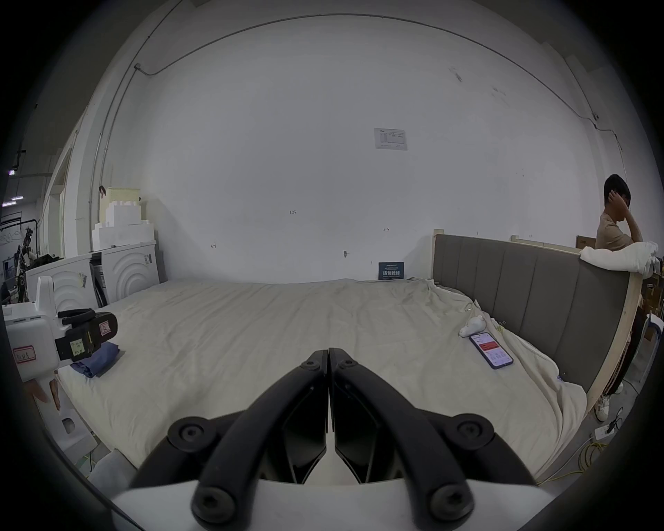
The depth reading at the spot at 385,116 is 1083 mm.
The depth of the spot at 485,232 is 1195 mm.
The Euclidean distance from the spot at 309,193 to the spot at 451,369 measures 1190 mm.
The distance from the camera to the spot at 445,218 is 1198 mm.
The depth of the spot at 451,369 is 392 mm.
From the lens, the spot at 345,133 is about 1126 mm away.
